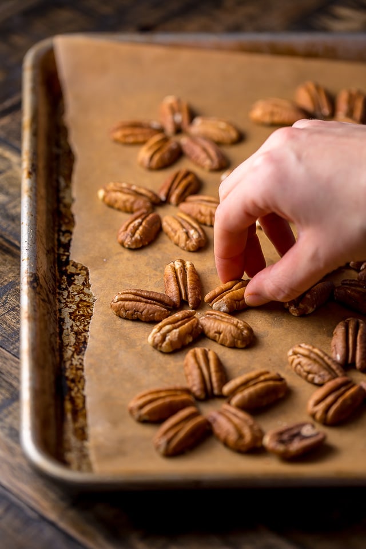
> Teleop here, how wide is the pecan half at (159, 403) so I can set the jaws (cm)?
1.5 cm
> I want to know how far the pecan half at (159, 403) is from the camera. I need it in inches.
19.3 in
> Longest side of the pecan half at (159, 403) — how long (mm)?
31 mm
